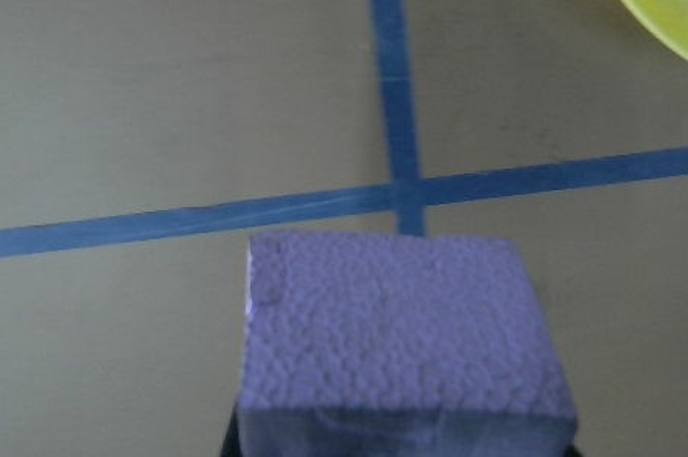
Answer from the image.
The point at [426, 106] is 0.0 centimetres above the table.
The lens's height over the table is 20.2 centimetres.
